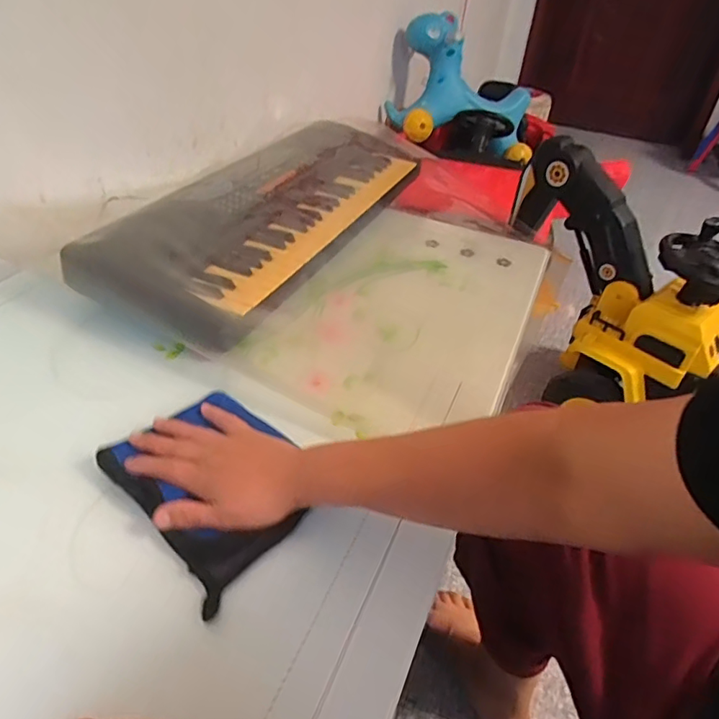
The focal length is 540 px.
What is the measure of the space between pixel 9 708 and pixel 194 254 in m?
0.51

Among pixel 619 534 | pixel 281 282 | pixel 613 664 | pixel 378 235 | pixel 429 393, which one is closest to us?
pixel 619 534

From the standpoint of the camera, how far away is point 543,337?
1.48 metres

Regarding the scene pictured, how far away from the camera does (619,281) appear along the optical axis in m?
1.09

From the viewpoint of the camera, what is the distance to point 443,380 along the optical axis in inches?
26.09

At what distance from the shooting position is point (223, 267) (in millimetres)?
719

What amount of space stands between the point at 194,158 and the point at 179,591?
878 millimetres

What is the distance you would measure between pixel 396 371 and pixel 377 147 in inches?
25.15

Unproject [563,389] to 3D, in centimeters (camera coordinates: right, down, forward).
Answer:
(42.7, 6.2, 113.5)

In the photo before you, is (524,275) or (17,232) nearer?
(17,232)

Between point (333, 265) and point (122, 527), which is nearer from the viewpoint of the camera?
point (122, 527)

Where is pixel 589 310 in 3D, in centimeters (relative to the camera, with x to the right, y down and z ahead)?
(48.8, -10.3, 114.6)

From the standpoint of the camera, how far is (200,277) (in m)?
0.69

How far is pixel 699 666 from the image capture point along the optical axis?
44.4cm

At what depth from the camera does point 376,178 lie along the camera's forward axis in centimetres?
103.3

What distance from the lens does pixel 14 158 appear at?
0.75 metres

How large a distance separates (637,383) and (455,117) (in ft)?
3.67

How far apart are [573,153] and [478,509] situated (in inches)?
35.11

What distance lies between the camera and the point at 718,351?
0.99 m

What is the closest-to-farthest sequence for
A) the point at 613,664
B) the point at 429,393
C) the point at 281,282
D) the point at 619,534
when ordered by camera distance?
the point at 619,534, the point at 613,664, the point at 429,393, the point at 281,282

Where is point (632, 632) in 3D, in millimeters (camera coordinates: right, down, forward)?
(236, 236, 470)

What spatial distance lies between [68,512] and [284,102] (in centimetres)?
113.8
